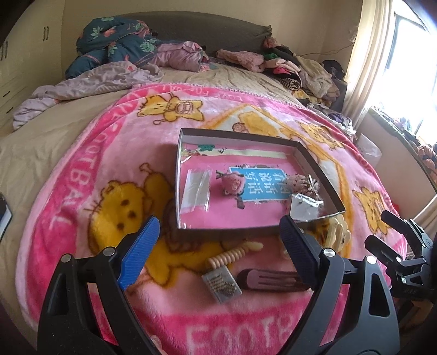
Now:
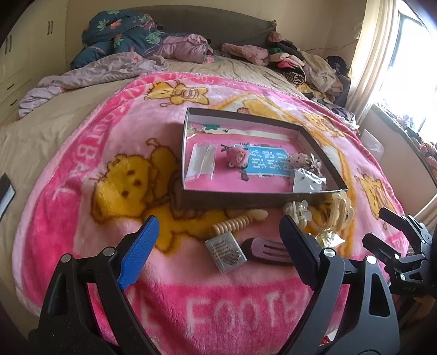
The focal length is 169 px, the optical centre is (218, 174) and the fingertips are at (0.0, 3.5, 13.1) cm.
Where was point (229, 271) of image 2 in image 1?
[226, 301]
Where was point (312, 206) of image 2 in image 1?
[309, 230]
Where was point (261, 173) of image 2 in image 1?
[257, 199]
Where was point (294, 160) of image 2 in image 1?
[292, 183]
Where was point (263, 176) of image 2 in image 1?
[259, 202]
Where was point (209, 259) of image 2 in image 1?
[206, 291]
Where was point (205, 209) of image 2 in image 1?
[201, 242]
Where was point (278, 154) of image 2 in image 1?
[275, 175]
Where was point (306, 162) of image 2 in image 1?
[303, 184]
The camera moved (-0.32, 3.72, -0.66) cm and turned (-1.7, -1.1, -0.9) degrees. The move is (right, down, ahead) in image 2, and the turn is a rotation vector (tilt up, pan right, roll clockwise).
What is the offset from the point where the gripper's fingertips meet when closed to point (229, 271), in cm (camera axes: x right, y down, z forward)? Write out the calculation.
In image 1: (226, 301)
Lens distortion: too large to triangulate
Depth by eye ≈ 17.6 cm
Right of the camera ≈ 1.4 cm
Down from the camera ≈ 11.5 cm
Offset = (right, down, depth) - fingertips = (1.4, 11.5, 17.6) - (0.0, 3.5, 13.1) = (1.4, 8.0, 4.5) cm
Between the fingers? no
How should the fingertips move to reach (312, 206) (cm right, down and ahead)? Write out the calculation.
In image 1: (309, 230)
Lens distortion: too large to triangulate
Depth by eye ≈ 26.0 cm
Right of the camera ≈ 16.6 cm
Down from the camera ≈ 5.7 cm
Offset = (right, down, depth) - fingertips = (16.6, 5.7, 26.0) - (0.0, 3.5, 13.1) = (16.6, 2.2, 12.9) cm
Between the fingers? no
